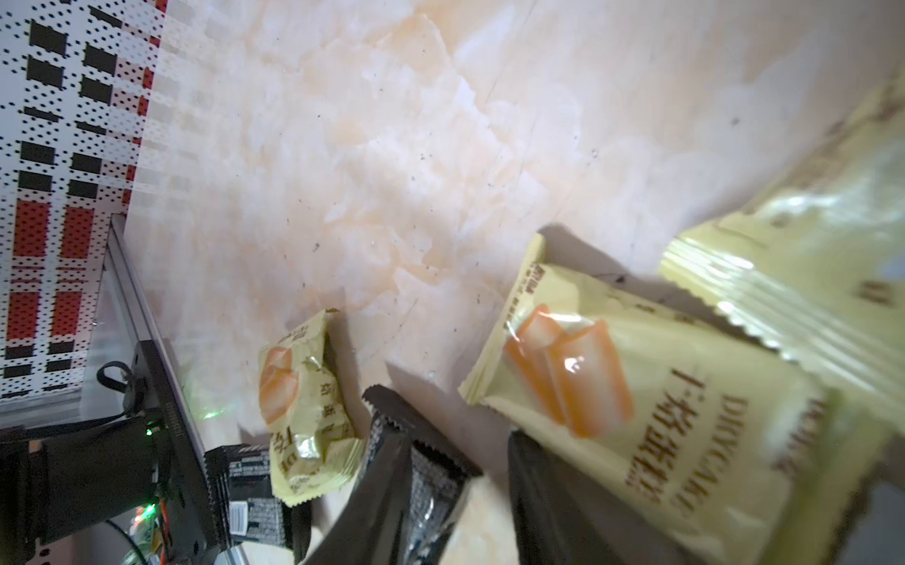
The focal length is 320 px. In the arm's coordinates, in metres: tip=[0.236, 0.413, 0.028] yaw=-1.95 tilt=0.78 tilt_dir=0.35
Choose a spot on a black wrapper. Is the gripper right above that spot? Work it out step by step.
Black wrapper: at (431, 479)
Where the gripper would land: (484, 438)
Offset right in the picture: about -0.012 m
Offset up in the picture: about -0.010 m
Picture right, in the arm's axes = (cos(yaw), sin(yaw)) = (cos(-1.95), sin(-1.95)) = (-0.370, -0.929)
Picture up, in the arm's axes = (-sin(yaw), cos(yaw)) = (0.929, -0.370)
Move = offset right * picture right + offset up * picture up = -0.012 * (-0.370, -0.929) + (-0.010) * (0.929, -0.370) = (-0.005, 0.015) m
Goal = tip + move = (0.236, 0.413) + (-0.005, 0.015) = (0.231, 0.428) m
Length of the move = sqrt((-0.005)^2 + 0.015^2) = 0.016 m
Lined up (within 0.02 m)? 0.016 < 0.02, so yes
